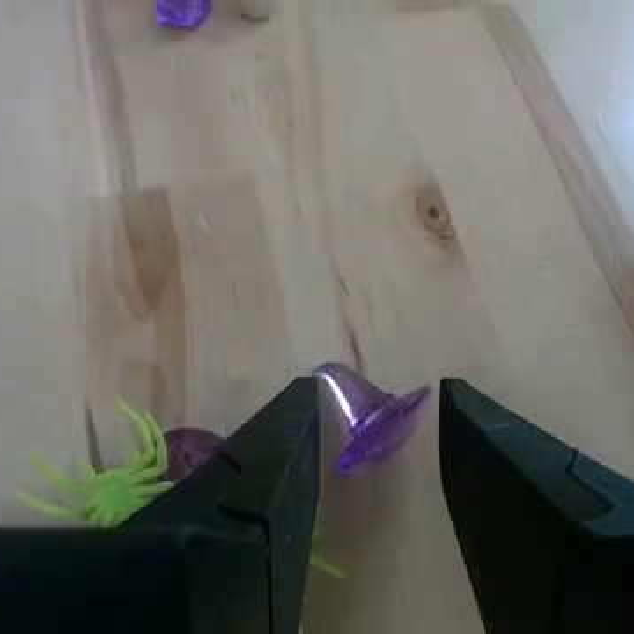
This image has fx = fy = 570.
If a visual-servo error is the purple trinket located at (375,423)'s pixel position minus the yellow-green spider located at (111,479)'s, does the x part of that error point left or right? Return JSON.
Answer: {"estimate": "right"}
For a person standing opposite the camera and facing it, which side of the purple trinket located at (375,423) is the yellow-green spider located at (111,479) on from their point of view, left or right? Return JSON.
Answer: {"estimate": "right"}
